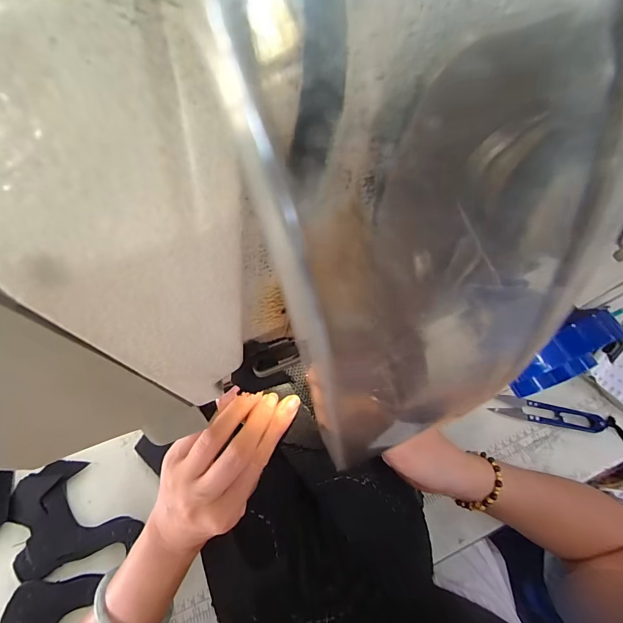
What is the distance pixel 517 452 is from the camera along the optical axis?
41.0 centimetres

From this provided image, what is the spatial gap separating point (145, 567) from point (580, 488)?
37.9 centimetres

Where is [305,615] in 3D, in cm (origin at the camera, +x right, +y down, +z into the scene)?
(-0.5, 25.8, 29.6)

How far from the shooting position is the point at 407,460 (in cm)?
24.9

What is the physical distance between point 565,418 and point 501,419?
0.242 ft

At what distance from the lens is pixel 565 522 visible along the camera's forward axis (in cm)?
31.3

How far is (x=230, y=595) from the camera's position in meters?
0.296

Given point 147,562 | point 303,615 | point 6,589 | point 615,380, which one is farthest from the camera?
point 615,380

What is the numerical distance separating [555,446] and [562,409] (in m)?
0.046

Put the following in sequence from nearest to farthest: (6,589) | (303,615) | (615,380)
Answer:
1. (303,615)
2. (6,589)
3. (615,380)

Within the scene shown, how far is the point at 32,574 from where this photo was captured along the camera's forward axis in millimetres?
357

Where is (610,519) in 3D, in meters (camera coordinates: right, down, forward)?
(0.260, 0.183, 0.314)

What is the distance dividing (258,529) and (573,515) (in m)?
0.278

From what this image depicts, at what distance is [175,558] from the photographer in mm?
251

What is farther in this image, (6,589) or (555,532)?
(6,589)

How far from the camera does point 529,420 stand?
427mm

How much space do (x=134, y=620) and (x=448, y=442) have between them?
0.266 m

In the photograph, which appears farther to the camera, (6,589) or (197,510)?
(6,589)

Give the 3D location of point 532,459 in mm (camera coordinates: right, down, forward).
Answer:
(249, 168, 405)

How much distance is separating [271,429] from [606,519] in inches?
12.26

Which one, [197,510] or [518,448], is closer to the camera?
[197,510]

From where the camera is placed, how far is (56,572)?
14.28 inches

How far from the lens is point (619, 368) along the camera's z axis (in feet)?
1.468
